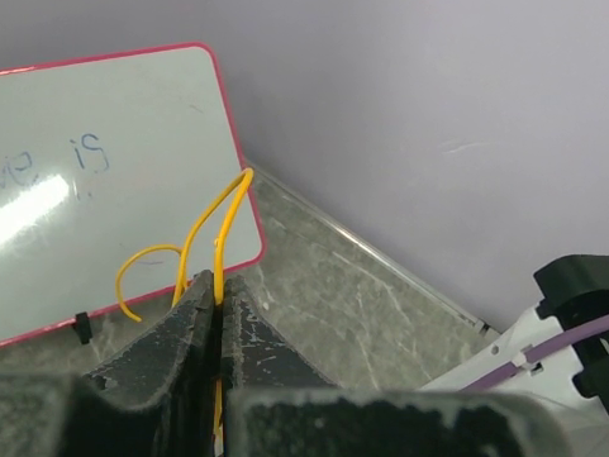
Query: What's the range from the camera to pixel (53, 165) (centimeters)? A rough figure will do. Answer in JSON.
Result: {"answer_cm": 60}
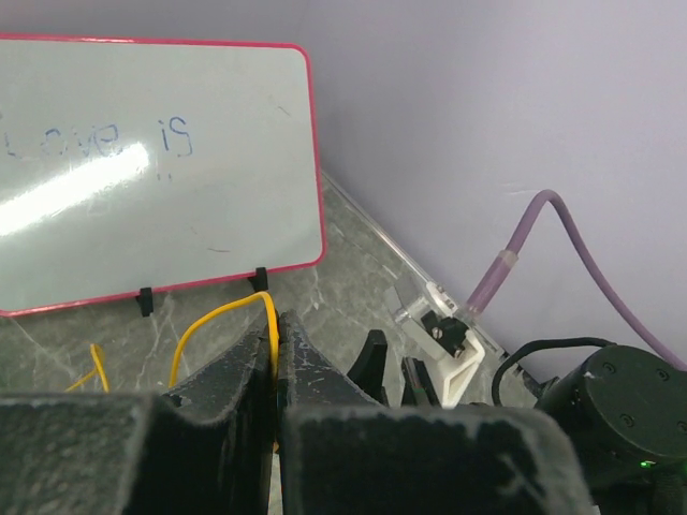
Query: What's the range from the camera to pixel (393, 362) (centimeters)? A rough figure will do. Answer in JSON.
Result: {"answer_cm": 66}
